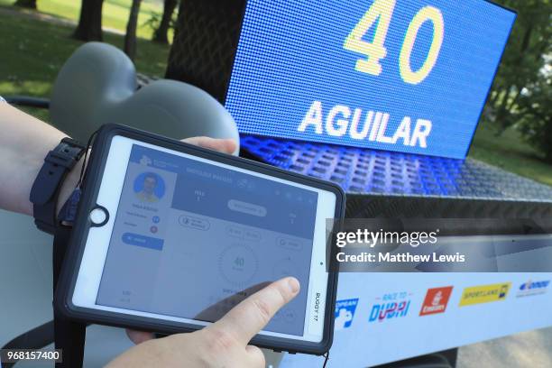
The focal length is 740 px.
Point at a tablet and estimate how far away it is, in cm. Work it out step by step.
Position in the image: (196, 241)
Opposite edges: (77, 219), (334, 265)
Size in pixels = √((334 − 77)² + (265 − 219)²) = 261 px
True size ≈ 20.1 cm
Distance = focal length × true size ÷ size in pixels = 740 × 20.1 ÷ 261 = 57.0 cm
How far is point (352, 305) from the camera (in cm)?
80.1
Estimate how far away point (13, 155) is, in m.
0.630
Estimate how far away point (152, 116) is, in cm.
73.0
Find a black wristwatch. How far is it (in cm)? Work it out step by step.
Position in the image: (53, 182)
Opposite edges: (37, 226), (69, 138)
Size in pixels = √((69 − 37)² + (226 − 138)²) = 94 px
True size ≈ 7.6 cm
Distance = focal length × true size ÷ size in pixels = 740 × 7.6 ÷ 94 = 59.8 cm
